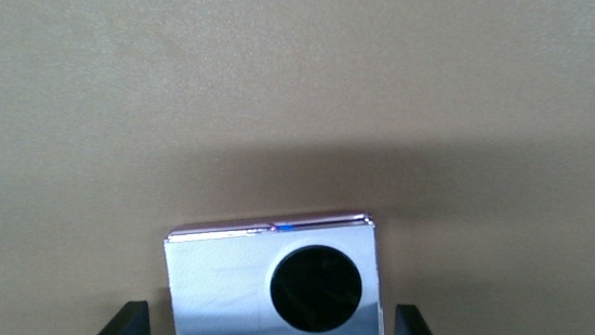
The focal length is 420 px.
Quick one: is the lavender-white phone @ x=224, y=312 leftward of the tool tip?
Yes.

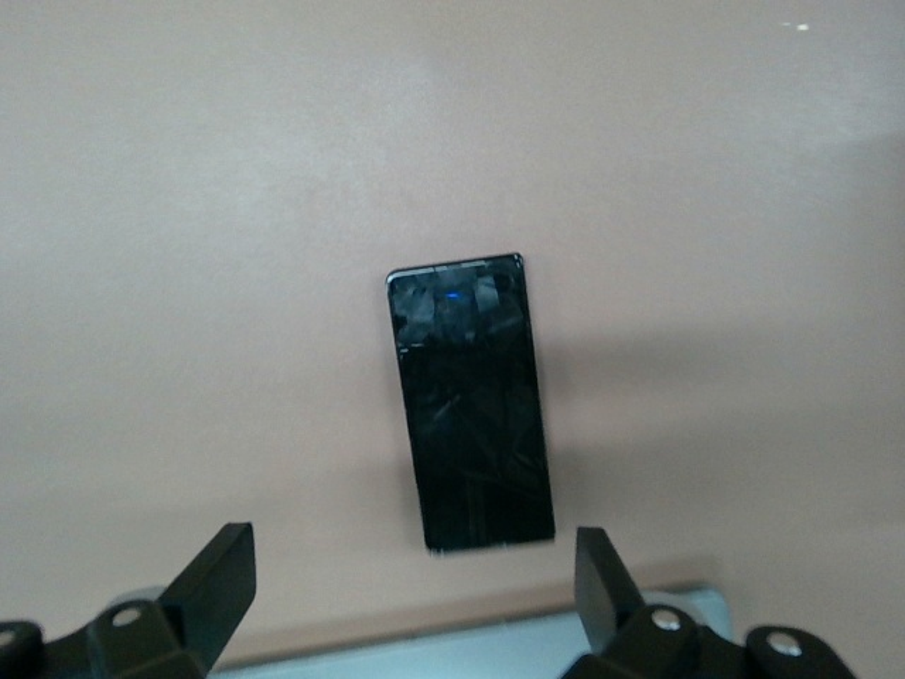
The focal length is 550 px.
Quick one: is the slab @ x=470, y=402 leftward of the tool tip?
No.

